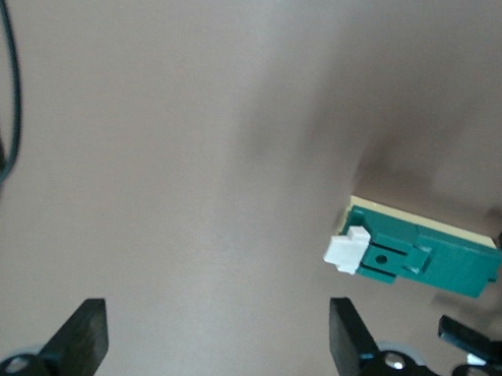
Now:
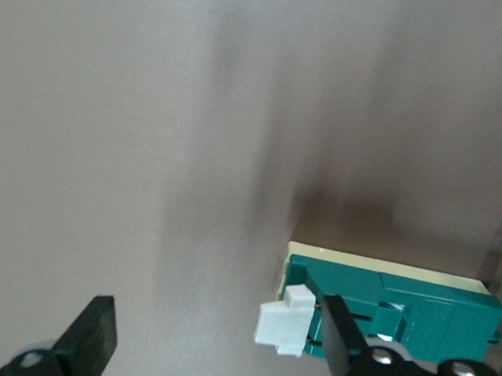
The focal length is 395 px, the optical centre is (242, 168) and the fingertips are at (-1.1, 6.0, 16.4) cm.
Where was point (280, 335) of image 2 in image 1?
[342, 258]
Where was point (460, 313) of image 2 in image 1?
[471, 258]
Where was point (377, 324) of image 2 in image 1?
[410, 259]
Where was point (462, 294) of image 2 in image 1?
[474, 245]
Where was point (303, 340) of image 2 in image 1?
[357, 264]
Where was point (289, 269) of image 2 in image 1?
[351, 215]
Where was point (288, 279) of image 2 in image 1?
[350, 221]
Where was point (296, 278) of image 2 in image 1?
[356, 221]
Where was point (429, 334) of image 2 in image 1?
[446, 269]
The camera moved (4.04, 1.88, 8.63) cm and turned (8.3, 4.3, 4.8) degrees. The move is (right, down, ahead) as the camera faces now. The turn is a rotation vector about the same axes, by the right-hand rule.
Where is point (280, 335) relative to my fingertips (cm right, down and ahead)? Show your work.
Match in image 1: (342, 258)
Lens distortion: small
Without the rotation = (342, 258) rotated by (-8.3, -4.3, -4.8) degrees = (324, 311)
Parallax in x = 324 − 280 = 44 px
Pixels from centre = 324 − 242 = 82 px
Depth = (focal length × move right − pixels from centre × move ahead) ÷ parallax = (395 × 4.04 − 82 × 8.63) ÷ 44 = (1595.8 − 707.66) ÷ 44 = 888.14 ÷ 44 = 20.2 cm
Right of the camera = (x − centre x) × depth ÷ focal length = (280 − 242) × 20.2 ÷ 395 = 1.9 cm
Down from the camera = (y − centre y) × depth ÷ focal length = (335 − 168) × 20.2 ÷ 395 = 8.5 cm
From the fingertips = (right, down, depth) − fingertips = (1.9, 8.5, 20.2) − (-1.1, 6.0, 16.4) = (3.0, 2.5, 3.8) cm
Between the fingers? no
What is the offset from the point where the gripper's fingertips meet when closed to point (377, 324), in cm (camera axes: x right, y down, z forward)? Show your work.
Match in image 1: (410, 259)
Lens distortion: small
Without the rotation = (410, 259) rotated by (-8.3, -4.3, -4.8) degrees = (392, 304)
Parallax in y = 304 − 324 = -20 px
Pixels from centre = 304 − 168 = 136 px
Depth = (focal length × move down − pixels from centre × move ahead) ÷ parallax = (395 × 1.88 − 136 × 8.63) ÷ (-20) = (742.6 − 1173.68) ÷ (-20) = -431.08 ÷ (-20) = 21.6 cm
Right of the camera ≈ 7.5 cm
Down from the camera ≈ 8.7 cm
From the fingertips = (right, down, depth) − fingertips = (7.5, 8.7, 21.6) − (-1.1, 6.0, 16.4) = (8.6, 2.7, 5.2) cm
Between the fingers? no
